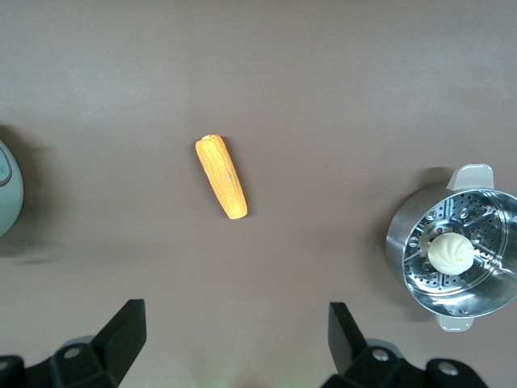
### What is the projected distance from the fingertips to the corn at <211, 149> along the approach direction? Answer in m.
approximately 0.377 m

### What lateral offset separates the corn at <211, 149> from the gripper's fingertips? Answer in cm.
left 6.9 cm

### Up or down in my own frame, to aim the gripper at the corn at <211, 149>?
up

